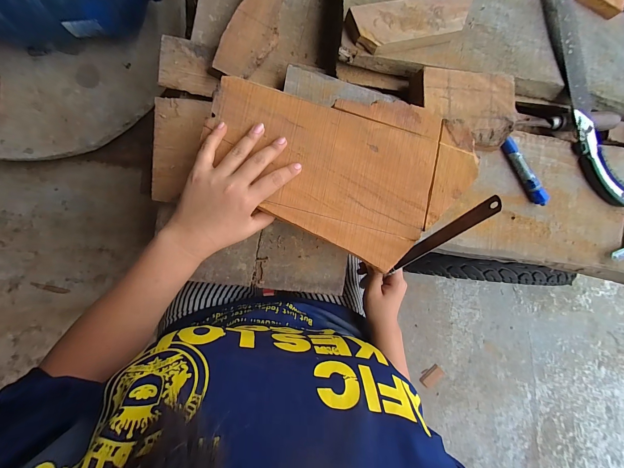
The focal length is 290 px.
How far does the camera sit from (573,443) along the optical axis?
1275mm

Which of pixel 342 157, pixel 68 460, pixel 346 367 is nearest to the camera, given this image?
pixel 68 460

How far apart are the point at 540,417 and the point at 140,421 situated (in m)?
1.668

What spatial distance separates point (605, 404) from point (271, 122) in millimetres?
1898

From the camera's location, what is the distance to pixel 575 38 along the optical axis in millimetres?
492

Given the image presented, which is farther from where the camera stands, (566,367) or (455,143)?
(566,367)

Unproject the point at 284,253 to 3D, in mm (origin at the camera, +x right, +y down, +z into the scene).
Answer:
(-43, 30, 450)

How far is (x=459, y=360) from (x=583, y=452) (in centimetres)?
72.8

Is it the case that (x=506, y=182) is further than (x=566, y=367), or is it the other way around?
(x=566, y=367)

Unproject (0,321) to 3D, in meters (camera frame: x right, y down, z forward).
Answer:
(-1.040, 0.293, 0.971)

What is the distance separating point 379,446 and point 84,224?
1.202m

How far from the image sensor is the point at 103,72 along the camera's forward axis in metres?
0.924

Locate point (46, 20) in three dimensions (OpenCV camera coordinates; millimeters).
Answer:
(-712, -573, 779)

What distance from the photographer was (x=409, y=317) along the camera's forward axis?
1.204 metres

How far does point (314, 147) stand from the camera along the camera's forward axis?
1.178 ft

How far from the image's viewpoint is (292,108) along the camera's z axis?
1.164ft

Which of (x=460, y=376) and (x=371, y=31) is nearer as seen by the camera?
(x=371, y=31)

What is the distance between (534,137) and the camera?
0.493 m

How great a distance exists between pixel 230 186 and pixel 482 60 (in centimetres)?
45.3

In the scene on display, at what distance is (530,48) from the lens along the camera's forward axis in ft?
1.601

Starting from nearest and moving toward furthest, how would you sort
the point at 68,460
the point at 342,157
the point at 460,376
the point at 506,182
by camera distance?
1. the point at 68,460
2. the point at 342,157
3. the point at 506,182
4. the point at 460,376

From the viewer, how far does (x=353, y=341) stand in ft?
0.976

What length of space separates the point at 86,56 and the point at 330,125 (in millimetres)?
1055
